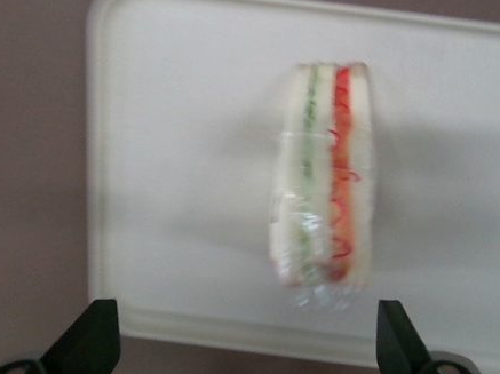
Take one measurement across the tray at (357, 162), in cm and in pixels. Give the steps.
Physical size ≈ 27.0 cm
Edge pixels: (334, 360), (376, 10)
Apparent size = √((376 - 334)² + (360 - 10)²) = 353 px
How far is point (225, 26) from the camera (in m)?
0.293
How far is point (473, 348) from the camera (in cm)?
34.9
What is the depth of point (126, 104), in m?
0.310
